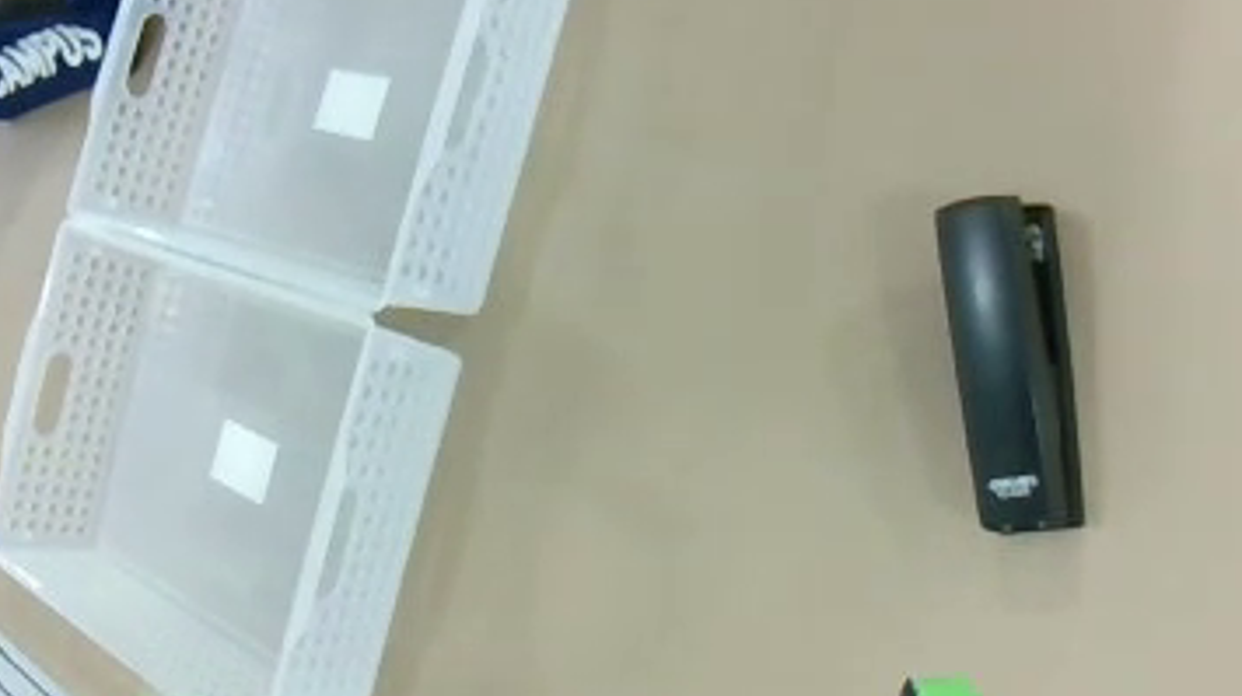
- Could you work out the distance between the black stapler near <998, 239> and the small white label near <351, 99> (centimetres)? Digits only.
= 39.7
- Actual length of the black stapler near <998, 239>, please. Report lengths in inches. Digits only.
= 4.5
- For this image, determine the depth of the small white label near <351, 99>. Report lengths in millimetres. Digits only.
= 690
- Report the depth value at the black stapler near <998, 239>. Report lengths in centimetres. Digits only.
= 40.7
